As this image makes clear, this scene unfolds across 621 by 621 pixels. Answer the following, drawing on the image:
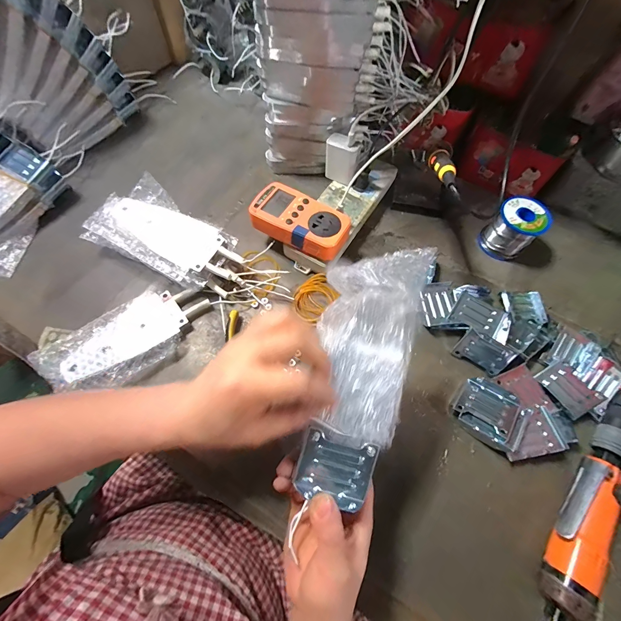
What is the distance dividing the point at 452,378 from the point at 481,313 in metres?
0.092

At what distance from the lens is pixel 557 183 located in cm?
46.6

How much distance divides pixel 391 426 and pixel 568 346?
298 millimetres

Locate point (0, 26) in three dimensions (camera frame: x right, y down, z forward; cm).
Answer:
(-37.2, -34.1, 36.0)

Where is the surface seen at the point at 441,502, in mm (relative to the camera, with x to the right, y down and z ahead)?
(137, 201, 314)

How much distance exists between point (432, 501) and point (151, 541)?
0.301 metres

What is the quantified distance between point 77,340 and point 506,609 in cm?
51.9

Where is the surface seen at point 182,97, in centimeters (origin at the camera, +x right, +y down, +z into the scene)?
(-24.8, -41.1, 58.0)

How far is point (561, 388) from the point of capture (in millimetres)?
357

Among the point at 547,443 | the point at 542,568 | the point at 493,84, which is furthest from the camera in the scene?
the point at 493,84

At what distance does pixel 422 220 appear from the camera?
0.476m

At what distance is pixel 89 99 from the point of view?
0.475 metres

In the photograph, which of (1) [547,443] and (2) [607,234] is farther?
(2) [607,234]

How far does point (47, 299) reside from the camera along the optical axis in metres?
0.386

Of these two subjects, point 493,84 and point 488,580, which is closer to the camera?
point 488,580

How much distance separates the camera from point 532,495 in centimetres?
32.4

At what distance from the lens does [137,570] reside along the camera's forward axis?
10.67 inches

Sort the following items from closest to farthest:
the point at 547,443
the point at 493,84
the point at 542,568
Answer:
1. the point at 542,568
2. the point at 547,443
3. the point at 493,84

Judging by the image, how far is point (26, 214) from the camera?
0.421 meters

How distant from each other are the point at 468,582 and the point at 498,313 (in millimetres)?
287

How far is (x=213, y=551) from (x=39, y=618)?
186 millimetres

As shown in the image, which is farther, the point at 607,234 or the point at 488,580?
the point at 607,234

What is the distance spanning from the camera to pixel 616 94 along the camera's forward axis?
1.362 feet
